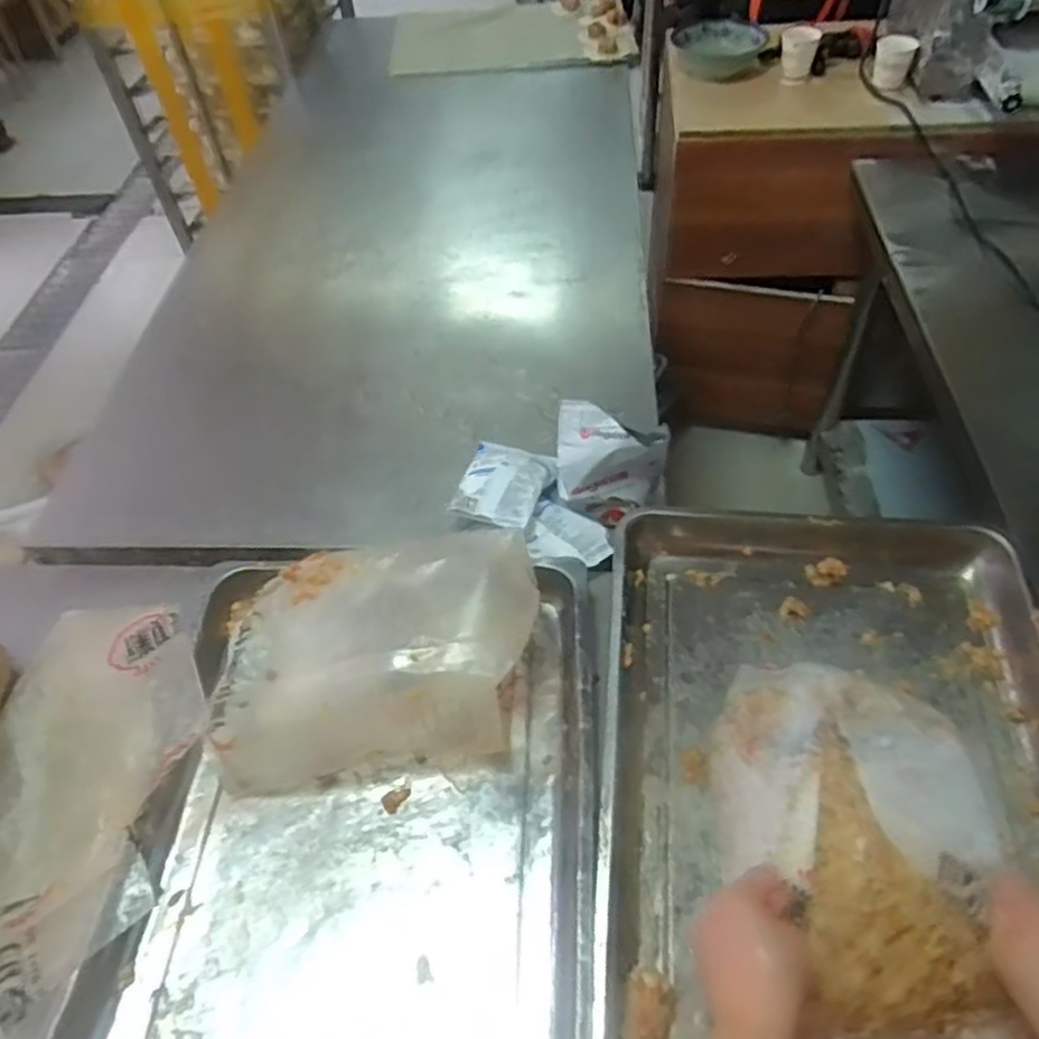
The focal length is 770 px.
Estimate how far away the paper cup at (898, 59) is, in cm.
151.6
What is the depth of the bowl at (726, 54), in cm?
164.8
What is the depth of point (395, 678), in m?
0.651
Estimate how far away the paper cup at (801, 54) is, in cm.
159.2
